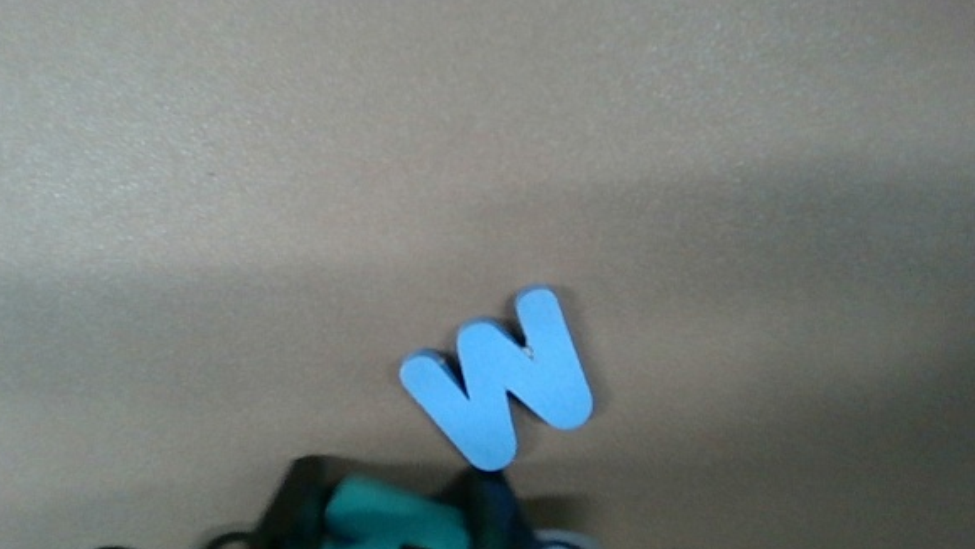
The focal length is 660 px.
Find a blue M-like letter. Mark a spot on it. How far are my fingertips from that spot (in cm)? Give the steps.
Where the fingertips would meet: at (400, 516), depth ≈ 16.4 cm
Blue M-like letter: at (543, 373), depth ≈ 14.3 cm
Forward = object depth − fingertip depth = 14.3 − 16.4 = -2.1 cm
Right of the fingertips ≈ 3.3 cm
Down from the fingertips ≈ -4.0 cm
Total distance = √(forward² + right² + down²) = √((-2.1)² + 3.3² + (-4.0)²) = 5.6 cm
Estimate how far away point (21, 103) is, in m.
0.15
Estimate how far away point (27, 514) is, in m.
0.16
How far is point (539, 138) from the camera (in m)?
0.14
